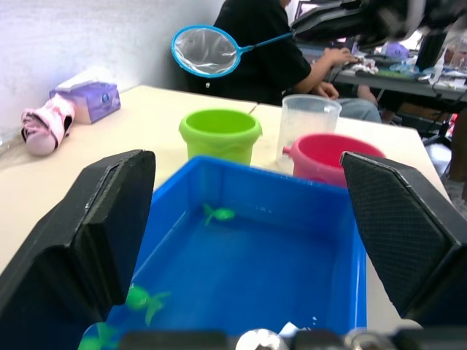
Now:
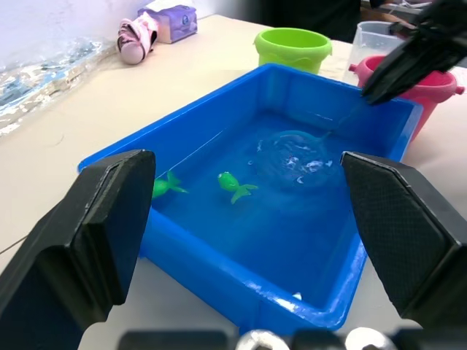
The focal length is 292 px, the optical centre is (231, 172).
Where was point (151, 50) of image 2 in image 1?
[66, 135]
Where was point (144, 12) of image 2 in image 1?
[56, 94]
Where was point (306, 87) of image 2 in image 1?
[242, 180]
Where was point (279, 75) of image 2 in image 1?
[210, 168]
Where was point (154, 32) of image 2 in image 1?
[68, 117]
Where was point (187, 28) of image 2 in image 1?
[108, 106]
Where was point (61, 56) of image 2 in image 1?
out of view
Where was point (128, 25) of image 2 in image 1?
[34, 114]
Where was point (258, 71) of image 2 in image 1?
[187, 168]
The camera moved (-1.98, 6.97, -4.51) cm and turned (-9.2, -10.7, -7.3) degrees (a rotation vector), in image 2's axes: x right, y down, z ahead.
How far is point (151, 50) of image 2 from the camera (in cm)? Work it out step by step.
In image 1: (66, 135)
Lens distortion: small
With the camera's turn undone = (66, 135) rotated by (9.2, 10.7, 7.3) degrees = (136, 74)
Shift in y = 74 - 50 = 24 px
Pixels from centre = 74 - 172 = -98 px
Depth = (focal length * move down - pixels from centre * move ahead) / shift = (292 * 6.97 - (-98) * (-4.51)) / 24 = (2035.24 - 441.98) / 24 = 1593.26 / 24 = 66.4 cm
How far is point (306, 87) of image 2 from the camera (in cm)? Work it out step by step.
In image 1: (242, 180)
Lens distortion: small
With the camera's turn undone = (242, 180) rotated by (9.2, 10.7, 7.3) degrees = (300, 137)
Shift in y = 137 - 87 = 50 px
Pixels from centre = 137 - 172 = -35 px
Depth = (focal length * move down - pixels from centre * move ahead) / shift = (292 * 6.97 - (-35) * (-4.51)) / 50 = (2035.24 - 157.85) / 50 = 1877.39 / 50 = 37.5 cm
